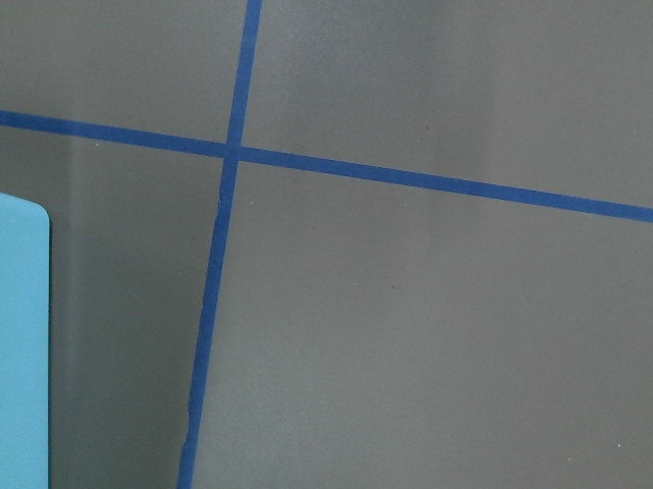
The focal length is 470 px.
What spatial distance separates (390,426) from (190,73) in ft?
0.933

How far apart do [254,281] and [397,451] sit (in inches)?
6.29

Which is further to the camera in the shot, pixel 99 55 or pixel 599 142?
pixel 599 142

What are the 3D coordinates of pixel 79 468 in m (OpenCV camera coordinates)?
(-0.171, 0.156, 0.323)

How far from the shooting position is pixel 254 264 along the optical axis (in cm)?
32.8

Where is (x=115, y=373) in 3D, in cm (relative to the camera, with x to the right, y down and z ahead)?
(-14.5, 9.0, 32.4)

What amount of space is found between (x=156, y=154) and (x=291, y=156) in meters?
0.092

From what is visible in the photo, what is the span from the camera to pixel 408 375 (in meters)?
0.337

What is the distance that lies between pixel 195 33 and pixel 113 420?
0.272 m

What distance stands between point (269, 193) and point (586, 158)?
0.230m

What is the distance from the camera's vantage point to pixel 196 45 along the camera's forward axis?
322 millimetres

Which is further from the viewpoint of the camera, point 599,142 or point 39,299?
point 599,142

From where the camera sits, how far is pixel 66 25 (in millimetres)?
316

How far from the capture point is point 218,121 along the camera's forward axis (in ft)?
1.063

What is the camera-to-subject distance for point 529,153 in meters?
0.339

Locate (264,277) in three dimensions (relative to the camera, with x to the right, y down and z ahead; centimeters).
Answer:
(-4.3, 2.4, 32.9)

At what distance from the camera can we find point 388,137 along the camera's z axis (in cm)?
33.2

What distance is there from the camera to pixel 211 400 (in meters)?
0.329

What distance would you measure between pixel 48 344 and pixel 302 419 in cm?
18.1

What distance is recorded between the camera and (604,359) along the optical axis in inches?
13.63
